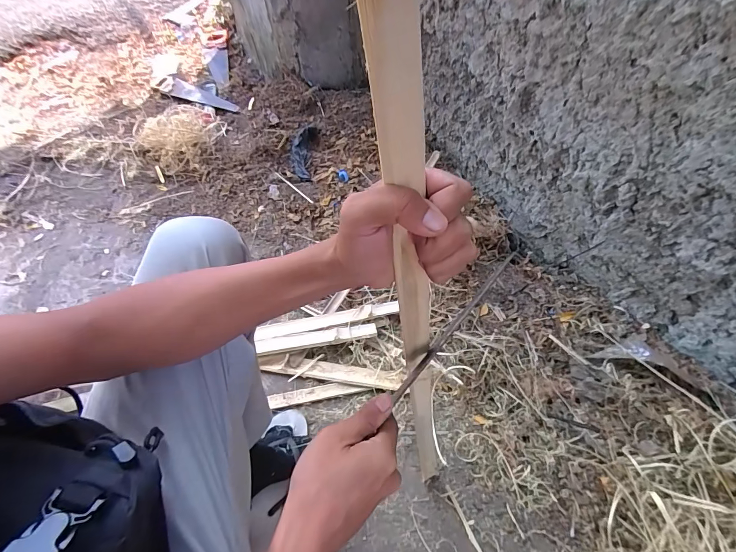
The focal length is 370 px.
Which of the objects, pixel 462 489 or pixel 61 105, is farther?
pixel 61 105

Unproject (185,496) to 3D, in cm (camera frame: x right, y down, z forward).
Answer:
(-17.9, 21.6, 36.1)

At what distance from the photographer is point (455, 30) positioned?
92.9 centimetres

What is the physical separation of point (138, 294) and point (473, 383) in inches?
25.76

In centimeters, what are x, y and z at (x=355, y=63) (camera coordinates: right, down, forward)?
(-4.7, -78.7, 136.8)

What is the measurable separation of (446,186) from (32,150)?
5.434 ft

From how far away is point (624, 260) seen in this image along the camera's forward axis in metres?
0.77

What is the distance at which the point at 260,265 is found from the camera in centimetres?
30.0

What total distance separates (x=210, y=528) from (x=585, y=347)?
76.0 centimetres

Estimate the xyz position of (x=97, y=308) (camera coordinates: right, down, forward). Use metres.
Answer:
(-0.232, 0.028, 0.316)

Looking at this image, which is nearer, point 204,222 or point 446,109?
point 204,222

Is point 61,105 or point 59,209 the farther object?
point 61,105

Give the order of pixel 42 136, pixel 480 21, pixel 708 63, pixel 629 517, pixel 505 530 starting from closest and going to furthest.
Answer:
pixel 708 63
pixel 629 517
pixel 505 530
pixel 480 21
pixel 42 136

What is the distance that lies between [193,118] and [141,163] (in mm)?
236

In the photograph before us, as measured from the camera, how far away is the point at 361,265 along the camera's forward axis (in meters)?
0.26

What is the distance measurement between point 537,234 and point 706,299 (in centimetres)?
37.0

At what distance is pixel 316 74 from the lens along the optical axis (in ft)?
4.62

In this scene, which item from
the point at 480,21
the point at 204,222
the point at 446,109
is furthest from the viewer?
the point at 446,109

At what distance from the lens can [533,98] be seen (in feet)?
2.65

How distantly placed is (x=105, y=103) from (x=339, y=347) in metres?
1.50

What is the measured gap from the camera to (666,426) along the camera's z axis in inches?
25.99

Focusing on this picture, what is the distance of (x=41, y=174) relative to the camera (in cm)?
123.5

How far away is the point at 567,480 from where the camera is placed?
653 millimetres
